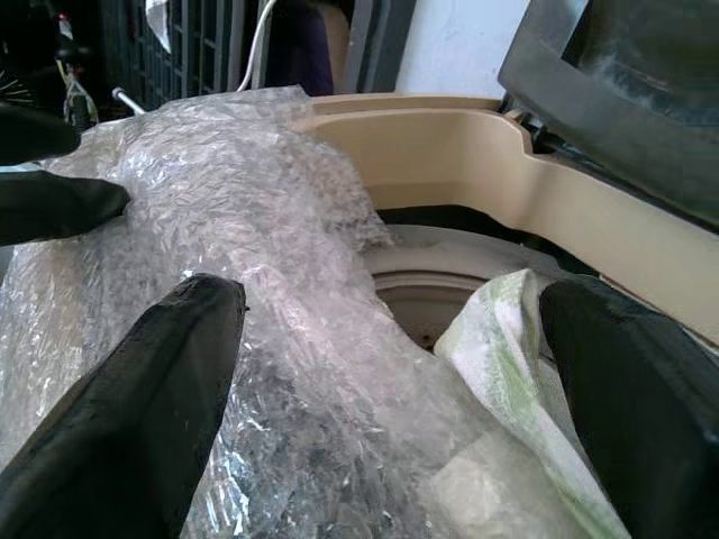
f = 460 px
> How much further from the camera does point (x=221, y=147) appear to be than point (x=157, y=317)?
roughly 14.0 centimetres
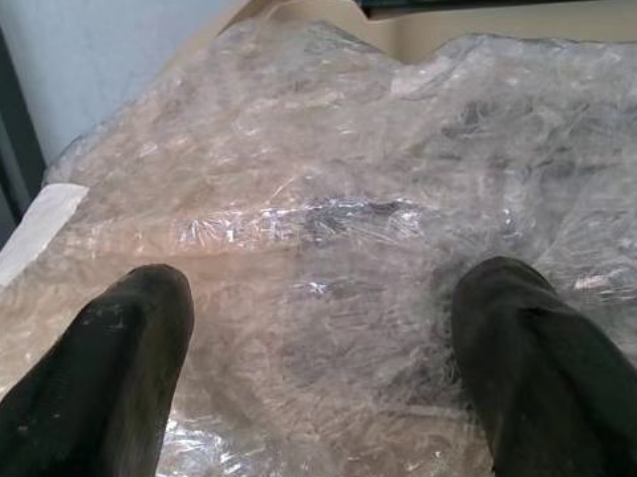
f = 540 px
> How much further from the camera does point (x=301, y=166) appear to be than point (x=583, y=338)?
roughly 5.2 centimetres
